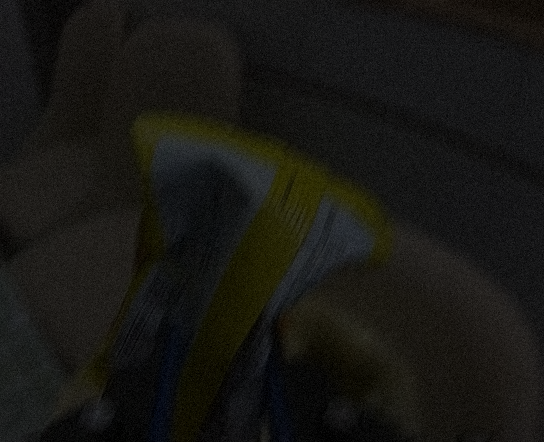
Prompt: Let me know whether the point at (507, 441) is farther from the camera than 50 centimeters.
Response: Nope.

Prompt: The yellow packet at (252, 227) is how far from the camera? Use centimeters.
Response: 9.9 centimeters.

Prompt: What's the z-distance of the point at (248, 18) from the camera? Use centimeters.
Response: 85.3 centimeters.

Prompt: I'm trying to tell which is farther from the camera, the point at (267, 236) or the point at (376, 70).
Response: The point at (376, 70).

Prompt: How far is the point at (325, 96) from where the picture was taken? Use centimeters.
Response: 83.4 centimeters.

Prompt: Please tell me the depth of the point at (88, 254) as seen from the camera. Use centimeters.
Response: 96.2 centimeters.

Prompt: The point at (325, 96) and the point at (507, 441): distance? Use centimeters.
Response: 70.5 centimeters.

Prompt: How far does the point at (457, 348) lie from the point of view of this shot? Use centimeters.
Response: 28.1 centimeters.

